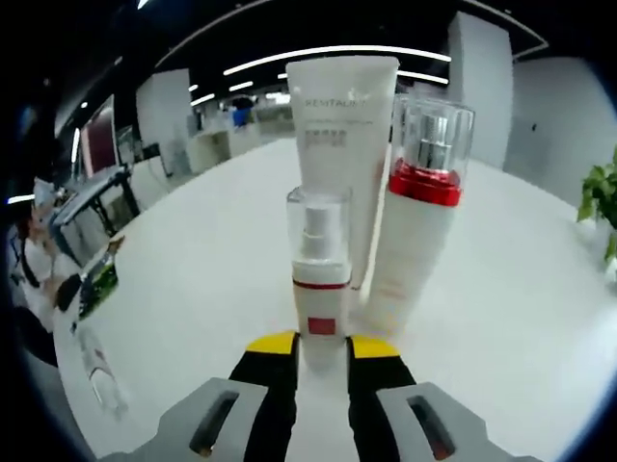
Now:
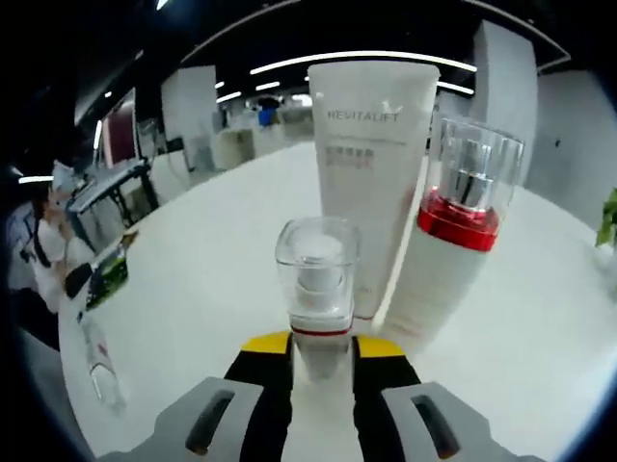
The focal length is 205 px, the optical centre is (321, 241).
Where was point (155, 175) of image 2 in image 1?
[135, 183]
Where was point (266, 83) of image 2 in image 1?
[239, 83]
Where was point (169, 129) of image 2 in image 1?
[144, 136]
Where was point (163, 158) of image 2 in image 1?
[142, 164]
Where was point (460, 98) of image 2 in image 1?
[435, 88]
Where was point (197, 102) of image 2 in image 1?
[171, 106]
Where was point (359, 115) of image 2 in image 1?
[331, 102]
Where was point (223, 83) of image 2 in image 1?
[196, 86]
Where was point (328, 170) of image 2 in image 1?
[307, 151]
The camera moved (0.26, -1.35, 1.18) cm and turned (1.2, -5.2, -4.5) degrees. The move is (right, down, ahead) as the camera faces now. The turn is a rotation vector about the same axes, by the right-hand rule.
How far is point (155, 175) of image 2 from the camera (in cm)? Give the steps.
Match in image 1: (135, 183)
Lens distortion: too large to triangulate
Depth ~ 125.4 cm
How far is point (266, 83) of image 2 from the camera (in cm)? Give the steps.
Match in image 1: (239, 83)
Lens distortion: too large to triangulate
Depth ~ 331.8 cm
